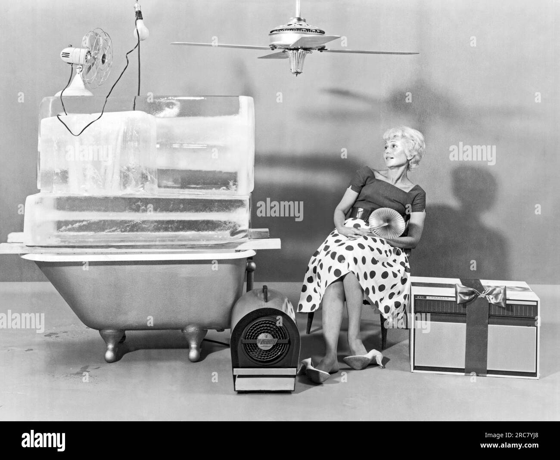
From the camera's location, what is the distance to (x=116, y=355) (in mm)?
2910

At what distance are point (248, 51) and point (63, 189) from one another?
6.74 ft

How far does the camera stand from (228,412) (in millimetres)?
2361

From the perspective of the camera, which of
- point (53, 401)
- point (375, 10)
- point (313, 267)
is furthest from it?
point (375, 10)

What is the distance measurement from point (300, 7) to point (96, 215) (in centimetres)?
241

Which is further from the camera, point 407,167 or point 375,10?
point 375,10

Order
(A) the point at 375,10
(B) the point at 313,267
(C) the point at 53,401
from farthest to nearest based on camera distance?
(A) the point at 375,10, (B) the point at 313,267, (C) the point at 53,401

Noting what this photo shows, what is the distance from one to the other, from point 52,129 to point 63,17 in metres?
1.89

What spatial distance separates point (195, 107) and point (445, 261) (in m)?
2.37

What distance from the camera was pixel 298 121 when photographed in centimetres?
440

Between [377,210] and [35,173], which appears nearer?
[377,210]

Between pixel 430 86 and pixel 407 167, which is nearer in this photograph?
pixel 407 167

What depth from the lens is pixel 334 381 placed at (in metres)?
2.69

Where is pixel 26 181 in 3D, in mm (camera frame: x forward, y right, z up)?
(4414, -1847, 351)

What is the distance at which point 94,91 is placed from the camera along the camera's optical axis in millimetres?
4320

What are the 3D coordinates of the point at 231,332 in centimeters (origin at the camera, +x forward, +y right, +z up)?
(255, -20, -43)

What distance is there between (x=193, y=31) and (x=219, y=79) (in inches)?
15.1

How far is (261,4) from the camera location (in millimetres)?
4301

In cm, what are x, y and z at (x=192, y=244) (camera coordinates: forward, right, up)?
(273, -39, -7)

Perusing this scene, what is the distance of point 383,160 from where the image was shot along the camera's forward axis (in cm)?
438

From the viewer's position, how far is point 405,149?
3.16 meters

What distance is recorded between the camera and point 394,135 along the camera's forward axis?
125 inches
